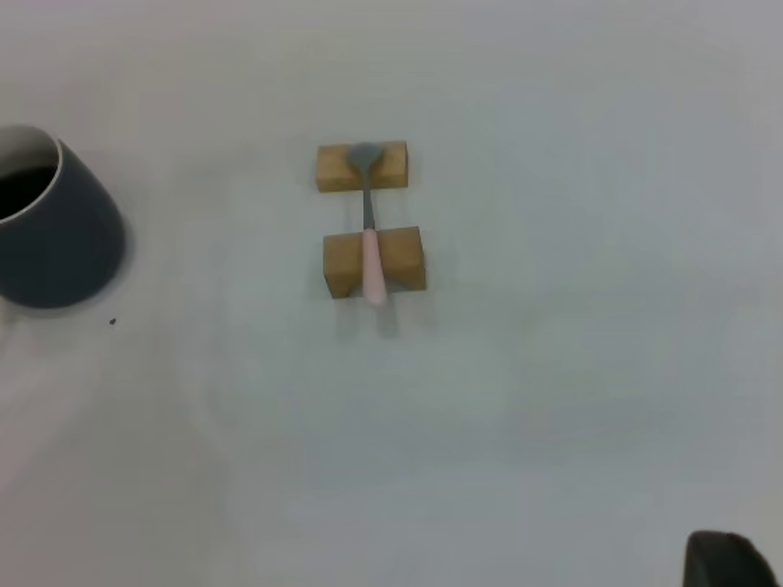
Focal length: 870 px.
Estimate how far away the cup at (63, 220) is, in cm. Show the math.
Real size ≈ 10.7 cm
Edges: (63, 142), (63, 307)
Apparent size = 307 - 142 = 165 px
Depth = focal length × real size / apparent size = 870 × 10.7 / 165 = 56.4 cm
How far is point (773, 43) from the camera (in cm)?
67.2
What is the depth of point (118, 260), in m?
0.597
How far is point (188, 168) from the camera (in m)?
0.635
